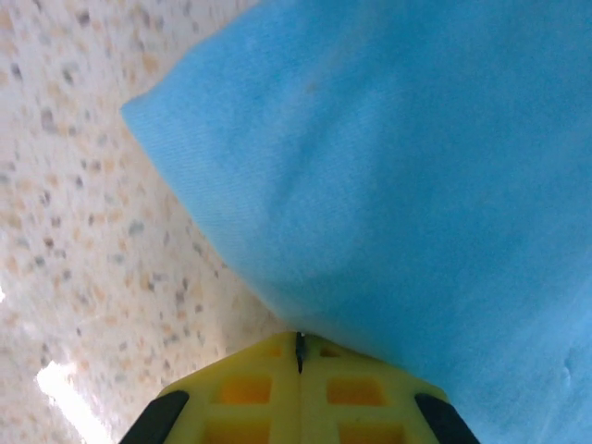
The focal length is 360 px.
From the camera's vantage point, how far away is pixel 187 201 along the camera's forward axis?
3.25 inches

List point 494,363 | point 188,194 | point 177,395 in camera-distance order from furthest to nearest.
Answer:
point 494,363 > point 188,194 > point 177,395

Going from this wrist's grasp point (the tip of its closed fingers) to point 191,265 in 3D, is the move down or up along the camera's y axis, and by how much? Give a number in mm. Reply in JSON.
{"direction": "up", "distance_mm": 23}

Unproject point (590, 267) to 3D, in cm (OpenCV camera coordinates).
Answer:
(8.9, 1.4, 10.7)

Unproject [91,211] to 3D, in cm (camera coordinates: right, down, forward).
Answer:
(-4.7, -0.2, 8.2)

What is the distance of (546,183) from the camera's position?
10.0 centimetres

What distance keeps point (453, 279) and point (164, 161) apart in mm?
81

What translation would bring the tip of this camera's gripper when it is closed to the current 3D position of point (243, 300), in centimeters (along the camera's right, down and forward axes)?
(-1.5, -1.4, 0.1)

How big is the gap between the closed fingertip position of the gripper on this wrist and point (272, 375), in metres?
0.025

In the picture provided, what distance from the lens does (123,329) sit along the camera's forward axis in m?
0.089

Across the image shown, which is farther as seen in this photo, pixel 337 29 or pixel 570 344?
pixel 570 344

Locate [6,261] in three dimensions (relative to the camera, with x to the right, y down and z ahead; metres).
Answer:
(-0.065, 0.009, 0.080)

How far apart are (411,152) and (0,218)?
0.314ft

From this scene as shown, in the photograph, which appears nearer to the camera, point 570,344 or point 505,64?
point 505,64

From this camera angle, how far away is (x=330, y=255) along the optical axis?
0.293ft

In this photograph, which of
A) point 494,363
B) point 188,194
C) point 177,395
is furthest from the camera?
point 494,363

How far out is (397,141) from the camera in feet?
0.288

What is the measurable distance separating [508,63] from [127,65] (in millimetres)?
92

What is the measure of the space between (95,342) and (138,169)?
4.4 centimetres

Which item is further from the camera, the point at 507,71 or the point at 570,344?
the point at 570,344

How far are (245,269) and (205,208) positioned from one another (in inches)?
0.70

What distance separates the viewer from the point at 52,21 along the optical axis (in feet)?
0.238

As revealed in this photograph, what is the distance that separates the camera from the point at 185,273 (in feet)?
0.293

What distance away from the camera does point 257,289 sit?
9.1 cm

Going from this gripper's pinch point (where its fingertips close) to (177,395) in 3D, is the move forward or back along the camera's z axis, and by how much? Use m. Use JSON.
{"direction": "back", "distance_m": 0.031}

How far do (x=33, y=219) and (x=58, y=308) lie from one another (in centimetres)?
2.2

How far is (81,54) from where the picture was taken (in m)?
0.075
